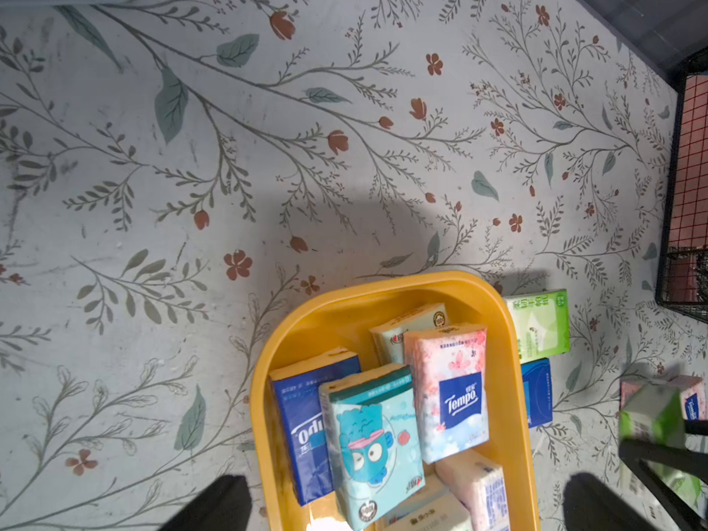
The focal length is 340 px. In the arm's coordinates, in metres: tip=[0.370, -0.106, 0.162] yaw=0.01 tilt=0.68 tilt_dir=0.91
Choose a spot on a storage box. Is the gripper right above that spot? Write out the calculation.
Storage box: pixel (261, 395)
Going straight down, the gripper lands at: (321, 410)
Offset right in the picture ≈ -0.032 m
Offset up in the picture ≈ 0.013 m
Picture right, in the arm's axes = (cos(yaw), sin(yaw)) = (cos(0.01), sin(0.01)) = (1.000, 0.010)
Picture up, in the arm's axes = (-sin(yaw), cos(yaw)) = (-0.010, 1.000)
Move = offset right * picture right + offset up * picture up = -0.032 * (1.000, 0.010) + 0.013 * (-0.010, 1.000) = (-0.032, 0.013) m
Target = tip + move = (0.370, -0.106) + (-0.032, 0.013) = (0.338, -0.093) m
Length of the move = sqrt((-0.032)^2 + 0.013^2) = 0.035 m
Lined up (within 0.02 m)? 0.035 >= 0.02, so no
